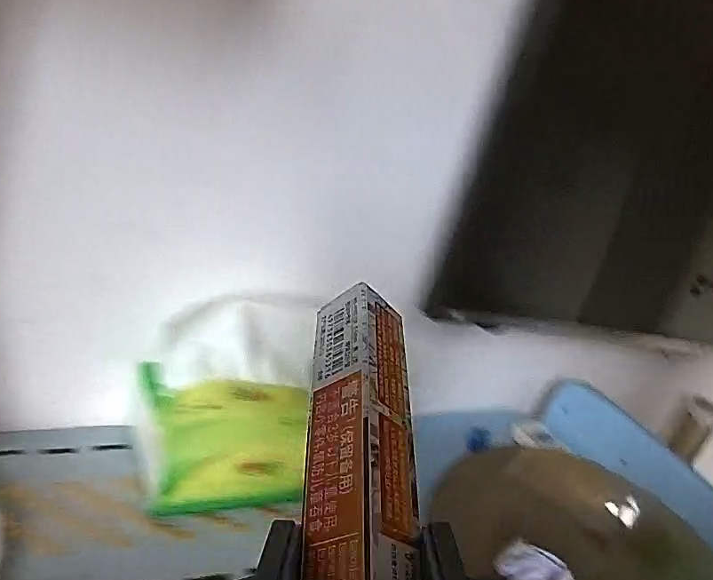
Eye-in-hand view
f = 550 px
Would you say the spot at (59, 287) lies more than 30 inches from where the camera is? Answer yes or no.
no
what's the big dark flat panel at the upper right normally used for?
It looks like a TV or monitor, which is used for showing video or images.
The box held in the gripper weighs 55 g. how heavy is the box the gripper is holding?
55 g
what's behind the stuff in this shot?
There's a plain white wall behind the objects.
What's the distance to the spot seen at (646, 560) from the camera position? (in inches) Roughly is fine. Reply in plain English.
The spot seen at (646, 560) lies at roughly 14 inches from the camera.
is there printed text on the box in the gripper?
Yes, there is.
